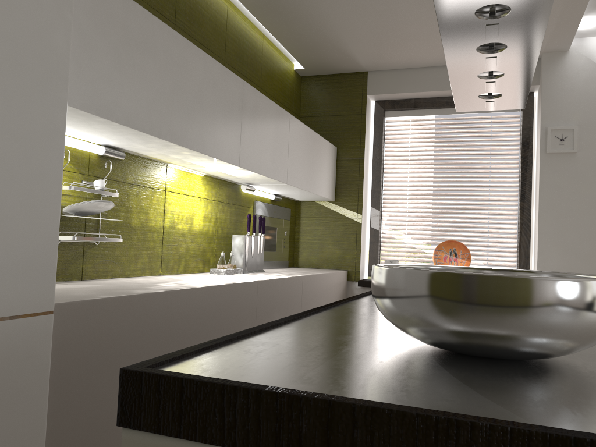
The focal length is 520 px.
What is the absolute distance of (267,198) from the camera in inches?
143

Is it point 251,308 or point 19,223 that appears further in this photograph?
point 251,308

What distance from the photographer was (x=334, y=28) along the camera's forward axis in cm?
332

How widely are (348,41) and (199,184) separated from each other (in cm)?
152

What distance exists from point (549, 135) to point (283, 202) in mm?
1928

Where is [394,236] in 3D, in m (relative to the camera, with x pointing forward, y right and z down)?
(4.16, 0.78, 0.11)

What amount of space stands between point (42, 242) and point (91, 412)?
51 centimetres

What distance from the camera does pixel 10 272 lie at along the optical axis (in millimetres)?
1170

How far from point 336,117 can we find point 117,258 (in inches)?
96.9

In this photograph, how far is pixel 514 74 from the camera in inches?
81.7

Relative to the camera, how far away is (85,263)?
79.9 inches

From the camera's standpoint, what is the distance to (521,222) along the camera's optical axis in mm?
3804

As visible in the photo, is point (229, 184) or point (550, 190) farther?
point (550, 190)

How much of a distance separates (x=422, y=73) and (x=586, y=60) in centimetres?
111

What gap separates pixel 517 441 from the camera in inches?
14.3

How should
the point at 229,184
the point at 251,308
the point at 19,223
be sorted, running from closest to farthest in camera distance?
1. the point at 19,223
2. the point at 251,308
3. the point at 229,184

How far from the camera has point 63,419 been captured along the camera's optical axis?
1333mm

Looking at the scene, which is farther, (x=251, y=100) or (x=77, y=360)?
(x=251, y=100)

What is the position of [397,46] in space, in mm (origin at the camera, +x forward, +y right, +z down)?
(3561, 689, -1223)

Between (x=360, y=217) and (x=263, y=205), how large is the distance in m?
0.87

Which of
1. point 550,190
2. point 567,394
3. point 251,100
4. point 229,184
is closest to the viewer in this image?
point 567,394

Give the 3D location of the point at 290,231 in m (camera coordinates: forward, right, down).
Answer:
(4.15, -0.06, 0.06)

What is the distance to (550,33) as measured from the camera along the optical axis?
10.7 ft
